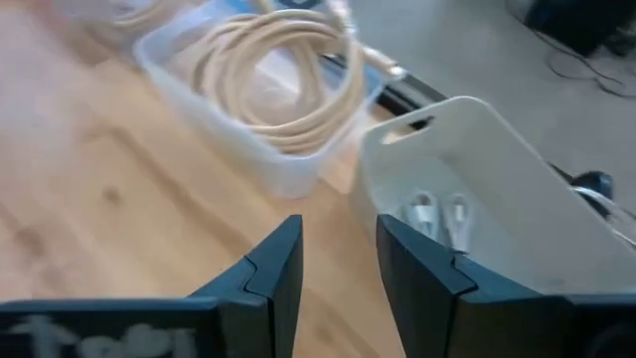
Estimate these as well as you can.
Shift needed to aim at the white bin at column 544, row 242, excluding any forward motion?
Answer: 7.7 inches right, 3.9 inches down
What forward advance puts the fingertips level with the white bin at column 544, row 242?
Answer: 6.0 inches
